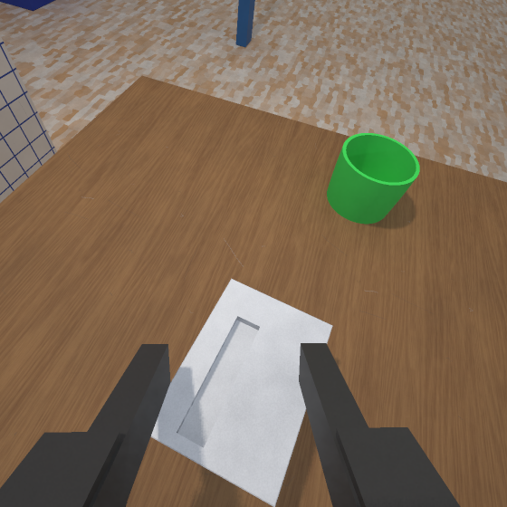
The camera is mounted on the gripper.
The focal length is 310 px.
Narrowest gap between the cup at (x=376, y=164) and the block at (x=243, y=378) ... 14.9 cm
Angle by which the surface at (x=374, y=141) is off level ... 89°
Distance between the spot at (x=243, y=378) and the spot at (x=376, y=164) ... 27.9 cm
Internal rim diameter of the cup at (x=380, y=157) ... 6.9 cm
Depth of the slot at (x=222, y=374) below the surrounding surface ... 0.7 cm
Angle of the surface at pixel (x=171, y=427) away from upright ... 89°
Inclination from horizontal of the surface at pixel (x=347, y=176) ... 88°
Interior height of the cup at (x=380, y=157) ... 5.7 cm
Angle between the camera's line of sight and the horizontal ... 55°
